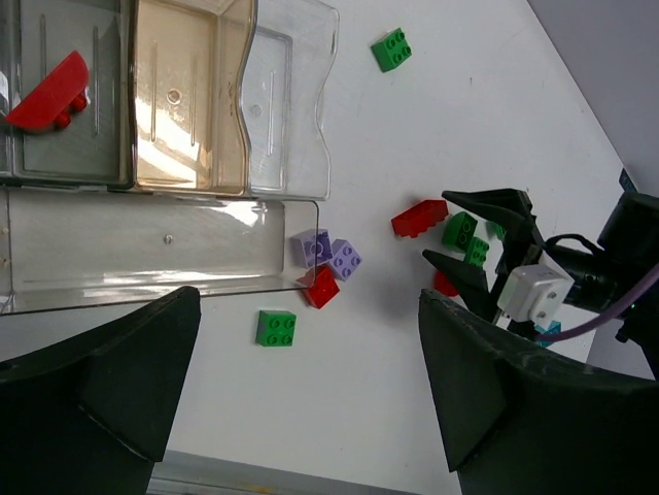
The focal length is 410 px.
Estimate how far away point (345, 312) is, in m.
0.458
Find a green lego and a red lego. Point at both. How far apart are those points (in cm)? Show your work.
Green lego: pixel (392, 51), depth ≈ 42.9 cm
Red lego: pixel (430, 211), depth ≈ 47.1 cm
Gap in the image plane ≈ 17.6 cm
Depth gap = 47.1 − 42.9 = 4.2 cm
Distance = √(gap in the image plane² + depth gap²) = √(17.6² + 4.2²) = 18.1 cm
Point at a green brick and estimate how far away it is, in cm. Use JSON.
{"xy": [460, 227], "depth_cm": 52.0}
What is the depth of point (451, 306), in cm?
12.2
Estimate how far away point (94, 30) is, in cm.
29.7
